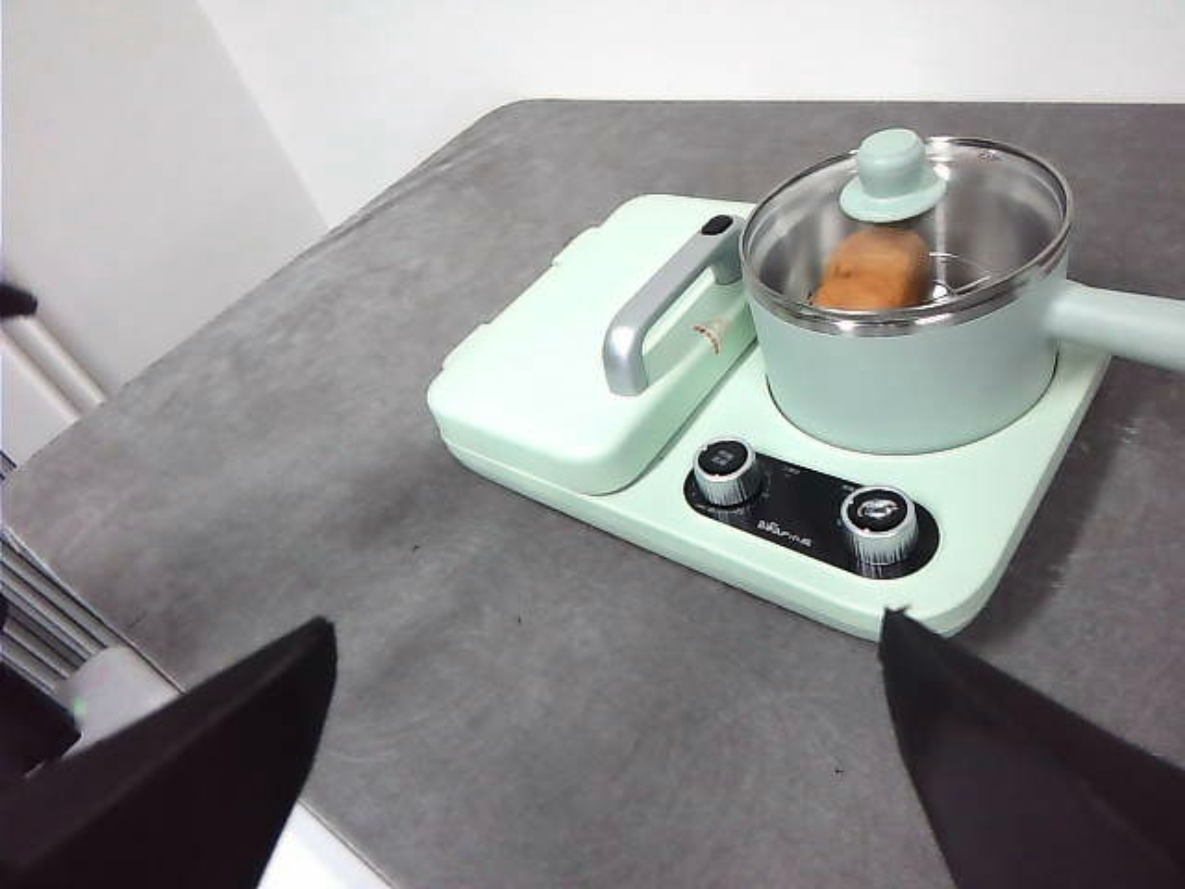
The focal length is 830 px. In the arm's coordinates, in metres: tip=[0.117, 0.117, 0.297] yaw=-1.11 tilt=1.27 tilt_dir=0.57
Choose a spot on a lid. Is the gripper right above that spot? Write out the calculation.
Lid: at (989, 208)
Where the gripper would land: below the picture
Error right in the picture ~ 0.158 m
Error up in the picture ~ 0.328 m
Picture right, in the arm's axes = (cos(yaw), sin(yaw)) = (cos(-1.11), sin(-1.11)) = (0.445, -0.896)
Picture up, in the arm's axes = (-sin(yaw), cos(yaw)) = (0.896, 0.445)
Move = error right * picture right + error up * picture up = 0.158 * (0.445, -0.896) + 0.328 * (0.896, 0.445) = (0.364, 0.004) m
New position = tip + move = (0.117, 0.117) + (0.364, 0.004) = (0.481, 0.121) m
Length of the move = sqrt(0.364**2 + 0.004**2) = 0.364 m
Lined up (within 0.02 m)? 0.364 >= 0.02, so no
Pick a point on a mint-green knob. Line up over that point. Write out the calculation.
Mint-green knob: at (895, 186)
Where the gripper would land: below the picture
Error right in the picture ~ 0.109 m
Error up in the picture ~ 0.303 m
Picture right, in the arm's axes = (cos(yaw), sin(yaw)) = (cos(-1.11), sin(-1.11)) = (0.445, -0.896)
Picture up, in the arm's axes = (-sin(yaw), cos(yaw)) = (0.896, 0.445)
Move = error right * picture right + error up * picture up = 0.109 * (0.445, -0.896) + 0.303 * (0.896, 0.445) = (0.320, 0.037) m
New position = tip + move = (0.117, 0.117) + (0.320, 0.037) = (0.437, 0.154) m
Length of the move = sqrt(0.320**2 + 0.037**2) = 0.322 m
Lined up before moving (within 0.02 m)? 0.322 >= 0.02, so no
